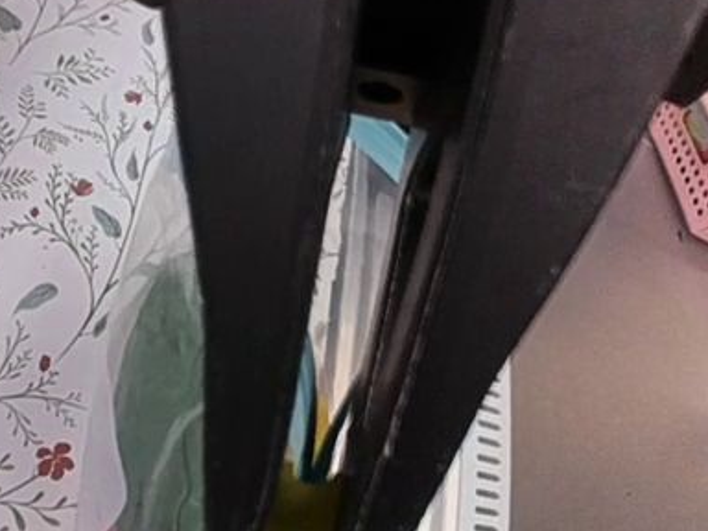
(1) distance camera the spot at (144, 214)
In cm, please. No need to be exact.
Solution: Somewhere near 34 centimeters.
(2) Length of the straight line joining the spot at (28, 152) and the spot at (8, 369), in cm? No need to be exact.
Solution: They're about 13 centimeters apart.
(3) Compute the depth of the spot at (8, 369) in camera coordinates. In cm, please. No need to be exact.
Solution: The depth is 26 centimeters.
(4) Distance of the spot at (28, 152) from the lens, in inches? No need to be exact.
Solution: About 13 inches from the camera.
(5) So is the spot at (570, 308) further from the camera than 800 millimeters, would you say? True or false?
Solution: False.
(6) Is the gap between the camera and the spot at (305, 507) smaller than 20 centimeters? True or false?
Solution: True.
